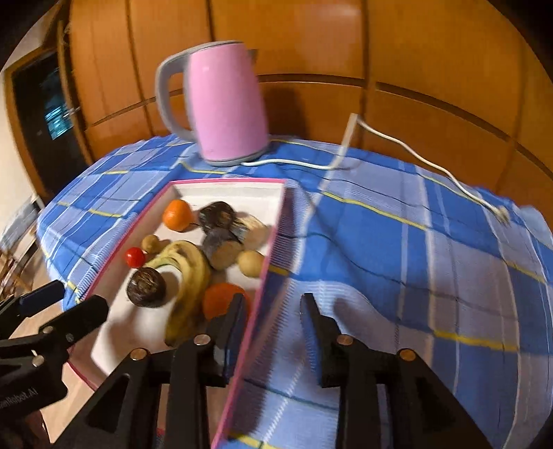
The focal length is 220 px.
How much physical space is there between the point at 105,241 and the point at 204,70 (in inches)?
12.70

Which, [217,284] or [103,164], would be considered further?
[103,164]

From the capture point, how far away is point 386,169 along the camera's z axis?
370 mm

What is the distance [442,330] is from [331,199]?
0.223 meters

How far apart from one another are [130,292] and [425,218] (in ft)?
1.278

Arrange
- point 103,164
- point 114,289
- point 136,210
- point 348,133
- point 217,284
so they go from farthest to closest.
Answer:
point 103,164
point 348,133
point 136,210
point 114,289
point 217,284

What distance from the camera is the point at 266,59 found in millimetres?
396

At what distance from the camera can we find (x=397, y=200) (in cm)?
29.9

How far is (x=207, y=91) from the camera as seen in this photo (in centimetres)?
30.0

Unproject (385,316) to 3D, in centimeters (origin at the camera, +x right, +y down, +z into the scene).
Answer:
(10.2, 8.3, 16.8)

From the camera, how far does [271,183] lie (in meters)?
0.285

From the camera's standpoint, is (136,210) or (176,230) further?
(136,210)

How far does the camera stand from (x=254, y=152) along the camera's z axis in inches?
15.28

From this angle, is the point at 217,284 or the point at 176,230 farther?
the point at 176,230

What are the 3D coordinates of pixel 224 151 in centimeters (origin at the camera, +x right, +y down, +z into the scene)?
(-9.4, -13.5, 37.1)

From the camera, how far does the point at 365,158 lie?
15.64 inches

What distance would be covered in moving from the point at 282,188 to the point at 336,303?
0.156 m

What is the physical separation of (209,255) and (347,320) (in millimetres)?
134

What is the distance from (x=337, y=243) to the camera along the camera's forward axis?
0.773ft

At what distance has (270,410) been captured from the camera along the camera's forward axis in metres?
0.112

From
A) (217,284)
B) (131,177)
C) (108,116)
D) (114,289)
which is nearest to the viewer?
(217,284)

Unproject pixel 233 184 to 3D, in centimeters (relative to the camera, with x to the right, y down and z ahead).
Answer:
(-6.1, -5.8, 29.8)

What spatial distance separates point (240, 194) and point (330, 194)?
0.130 m
